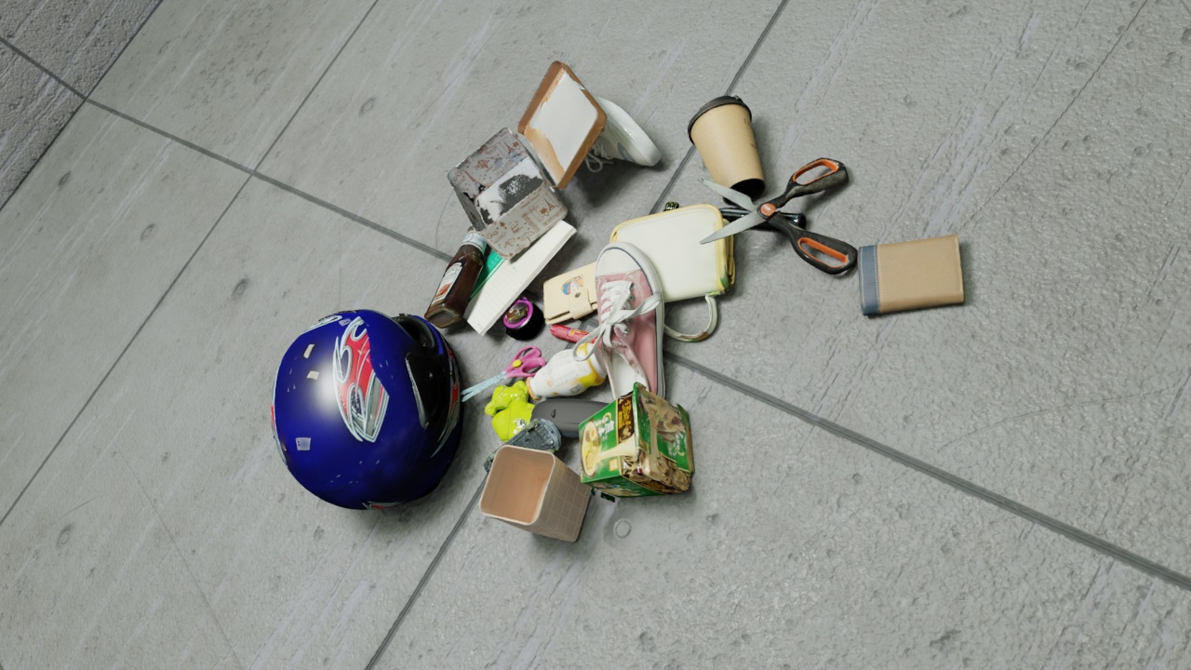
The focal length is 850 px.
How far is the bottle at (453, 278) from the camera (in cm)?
133.7
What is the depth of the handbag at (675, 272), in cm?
114.9
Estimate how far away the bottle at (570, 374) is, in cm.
115.3
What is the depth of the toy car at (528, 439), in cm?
112.9
